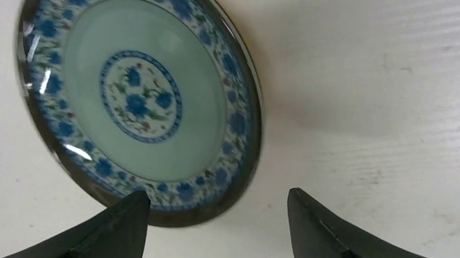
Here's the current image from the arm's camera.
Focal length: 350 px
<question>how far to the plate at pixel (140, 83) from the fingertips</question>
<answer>roughly 80 millimetres</answer>
